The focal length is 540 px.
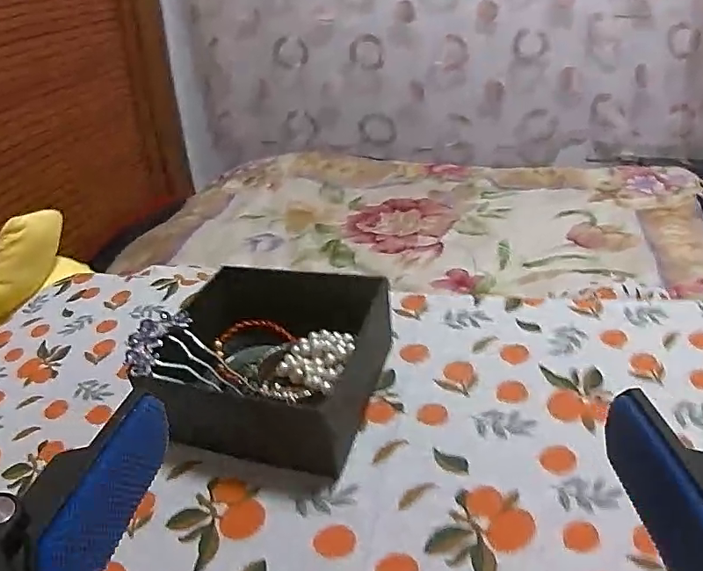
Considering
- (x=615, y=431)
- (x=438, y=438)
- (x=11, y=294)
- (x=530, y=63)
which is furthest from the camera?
(x=530, y=63)

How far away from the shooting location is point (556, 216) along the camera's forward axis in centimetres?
117.3

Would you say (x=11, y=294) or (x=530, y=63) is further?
(x=530, y=63)

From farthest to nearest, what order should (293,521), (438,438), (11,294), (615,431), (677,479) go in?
(11,294)
(438,438)
(293,521)
(615,431)
(677,479)

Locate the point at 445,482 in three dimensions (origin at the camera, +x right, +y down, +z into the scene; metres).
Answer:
(0.050, 0.108, 0.278)

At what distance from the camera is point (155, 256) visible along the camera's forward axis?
1099 mm

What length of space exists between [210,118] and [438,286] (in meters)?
1.771

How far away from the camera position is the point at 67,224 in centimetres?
107.7

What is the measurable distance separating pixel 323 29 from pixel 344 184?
954 mm

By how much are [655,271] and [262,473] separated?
0.870m

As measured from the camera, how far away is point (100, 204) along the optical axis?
118.9 centimetres

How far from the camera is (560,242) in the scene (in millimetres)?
1071

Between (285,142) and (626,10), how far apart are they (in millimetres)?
1539

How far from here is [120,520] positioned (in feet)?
0.296

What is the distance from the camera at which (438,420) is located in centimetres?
32.0

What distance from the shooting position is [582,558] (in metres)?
0.222

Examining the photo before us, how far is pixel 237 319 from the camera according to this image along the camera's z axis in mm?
407

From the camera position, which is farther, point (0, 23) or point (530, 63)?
point (530, 63)

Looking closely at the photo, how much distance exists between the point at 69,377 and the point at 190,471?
161 mm

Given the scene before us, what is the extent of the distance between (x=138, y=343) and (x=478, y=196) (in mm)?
1110

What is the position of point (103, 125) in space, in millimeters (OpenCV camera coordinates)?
(-606, -375, 1171)

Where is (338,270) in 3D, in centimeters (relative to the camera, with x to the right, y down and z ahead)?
(-2.5, -3.0, 106.8)

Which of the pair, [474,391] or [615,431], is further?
[474,391]
